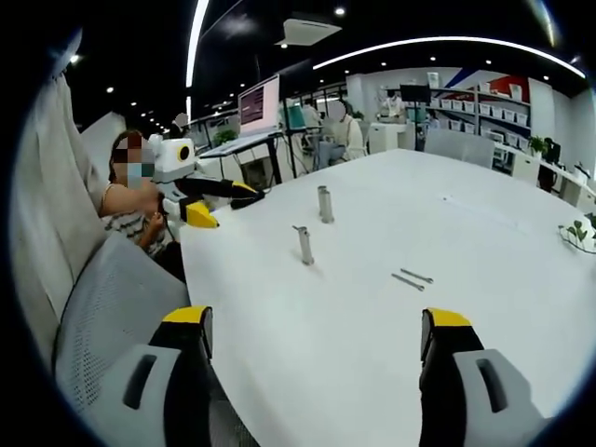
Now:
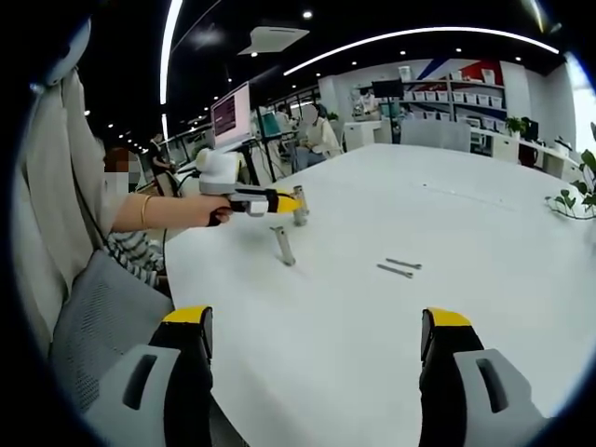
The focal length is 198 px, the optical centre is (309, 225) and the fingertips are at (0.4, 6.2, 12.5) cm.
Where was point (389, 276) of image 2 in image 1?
[402, 287]
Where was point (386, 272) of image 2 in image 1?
[399, 282]
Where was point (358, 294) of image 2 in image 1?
[370, 301]
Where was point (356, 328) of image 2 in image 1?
[365, 333]
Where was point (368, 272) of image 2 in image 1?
[382, 281]
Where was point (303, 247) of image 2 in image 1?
[322, 247]
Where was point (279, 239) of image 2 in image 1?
[301, 239]
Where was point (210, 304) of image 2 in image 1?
[214, 301]
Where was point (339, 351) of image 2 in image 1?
[347, 354]
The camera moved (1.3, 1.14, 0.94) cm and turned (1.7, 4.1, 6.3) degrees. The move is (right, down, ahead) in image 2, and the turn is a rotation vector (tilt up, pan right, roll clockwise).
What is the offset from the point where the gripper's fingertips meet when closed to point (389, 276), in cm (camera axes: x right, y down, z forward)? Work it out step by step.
Same point in image 1: (402, 287)
Lens distortion: too large to triangulate
Estimated depth ≈ 23.6 cm
Right of the camera ≈ 10.4 cm
Down from the camera ≈ 6.6 cm
Offset = (right, down, depth) - fingertips = (10.4, 6.6, 23.6) - (0.4, 6.2, 12.5) = (10.0, 0.4, 11.1) cm
Would closing now pinch that exact spot? no
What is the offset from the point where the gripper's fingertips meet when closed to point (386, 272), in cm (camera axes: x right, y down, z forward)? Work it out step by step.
Same point in image 1: (399, 282)
Lens distortion: small
With the camera's turn undone = (399, 282) rotated by (-1.7, -4.1, -6.3) degrees = (389, 277)
Shift in y = 277 - 272 = 5 px, too small to triangulate
Estimated depth ≈ 24.3 cm
Right of the camera ≈ 10.1 cm
Down from the camera ≈ 6.2 cm
Offset = (right, down, depth) - fingertips = (10.1, 6.2, 24.3) - (0.4, 6.2, 12.5) = (9.7, 0.0, 11.8) cm
Would closing now pinch that exact spot? no
